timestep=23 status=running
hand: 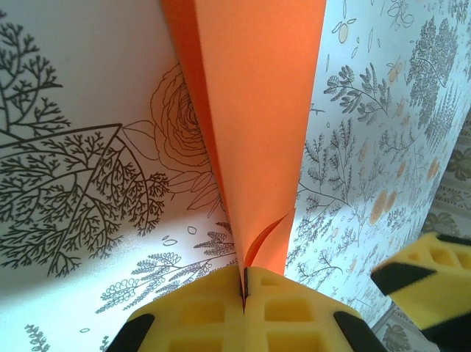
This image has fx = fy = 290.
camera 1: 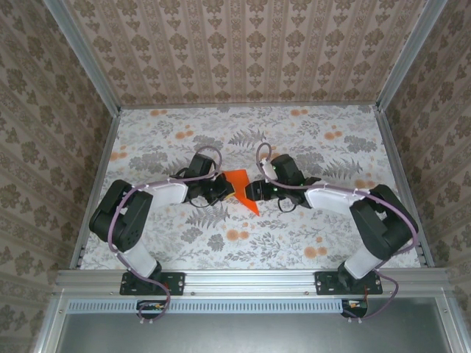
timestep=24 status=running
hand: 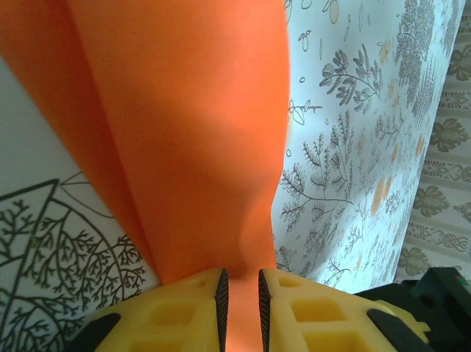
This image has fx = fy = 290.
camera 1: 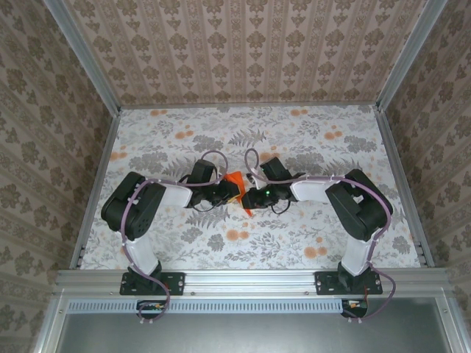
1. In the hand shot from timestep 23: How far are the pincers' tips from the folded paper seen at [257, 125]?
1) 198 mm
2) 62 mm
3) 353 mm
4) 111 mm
2
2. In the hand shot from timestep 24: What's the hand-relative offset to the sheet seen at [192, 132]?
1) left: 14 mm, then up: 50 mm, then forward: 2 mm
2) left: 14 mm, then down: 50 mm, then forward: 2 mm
1
